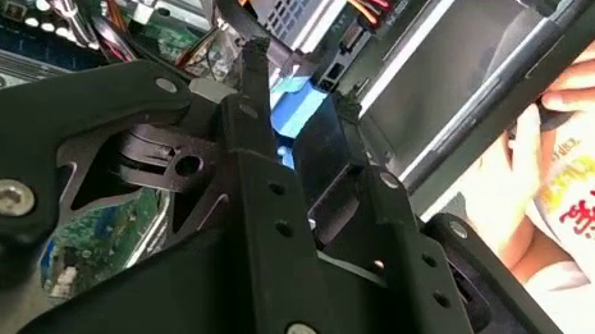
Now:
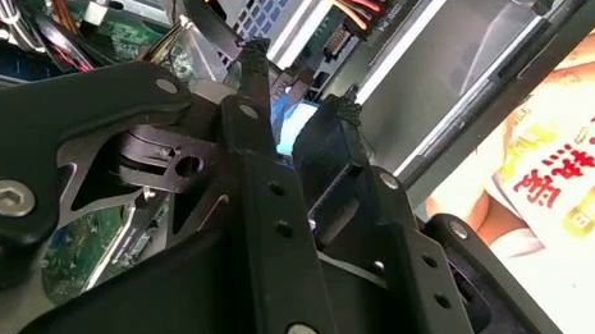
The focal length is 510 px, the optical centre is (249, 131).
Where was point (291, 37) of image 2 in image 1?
[309, 33]
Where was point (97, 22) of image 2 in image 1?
[144, 21]
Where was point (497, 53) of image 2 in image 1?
[506, 53]
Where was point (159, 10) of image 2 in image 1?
[202, 18]
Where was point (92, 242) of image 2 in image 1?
[131, 231]
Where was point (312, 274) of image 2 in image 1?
on the gripper
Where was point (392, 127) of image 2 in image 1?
[411, 128]
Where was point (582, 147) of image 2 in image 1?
out of view
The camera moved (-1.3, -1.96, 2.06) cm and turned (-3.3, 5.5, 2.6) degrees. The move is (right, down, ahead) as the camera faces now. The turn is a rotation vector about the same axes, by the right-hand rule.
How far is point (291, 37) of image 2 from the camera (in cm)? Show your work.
In image 1: (309, 33)
Lens distortion: small
Corrected for the turn = (309, 33) rotated by (3.3, -5.5, -2.6) degrees = (255, 1)
Disparity in x = 255 - 291 = -36 px
Pixels from centre = 255 - 249 = 6 px
Depth = (focal length × move right - pixels from centre × move ahead) / disparity = (510 × (-1.3) - 6 × 2.06) / (-36) = (-663 - 12.36) / (-36) = -675.36 / (-36) = 18.8 cm
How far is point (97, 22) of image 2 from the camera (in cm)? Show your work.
In image 1: (144, 21)
Lens distortion: small
Corrected for the turn = (144, 21) rotated by (3.3, -5.5, -2.6) degrees = (84, -7)
Disparity in y = -7 - 22 = -29 px
Pixels from centre = -7 - 131 = -138 px
Depth = (focal length × move down - pixels from centre × move ahead) / disparity = (510 × (-1.96) - (-138) × 2.06) / (-29) = (-999.6 - (-284.28)) / (-29) = -715.32 / (-29) = 24.7 cm
